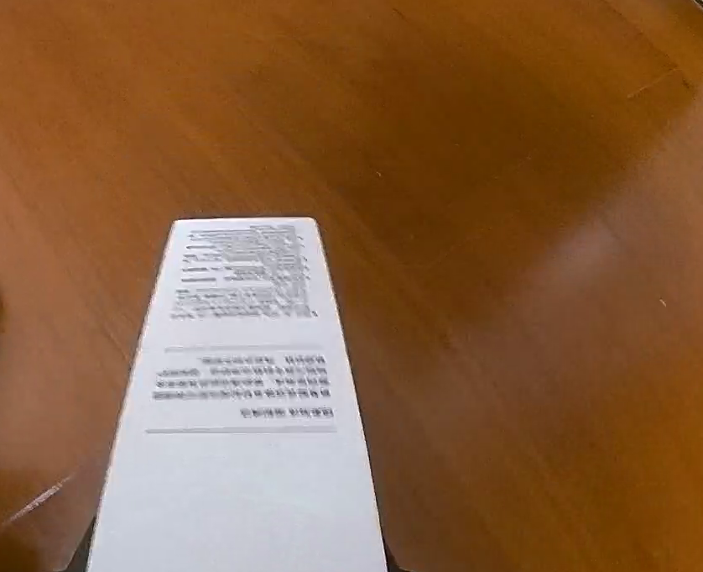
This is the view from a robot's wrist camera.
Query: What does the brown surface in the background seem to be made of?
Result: Wood, or something wood-look
Query: I need to know which of point x=442, y=233 and the tall white printed box @ x=241, y=538 is farther from the camera.
Result: point x=442, y=233
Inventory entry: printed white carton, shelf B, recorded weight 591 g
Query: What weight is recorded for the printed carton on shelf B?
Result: 591 g
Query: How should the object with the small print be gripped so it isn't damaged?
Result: Gently, without crushing its sides
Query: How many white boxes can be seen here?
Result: There is one white box.
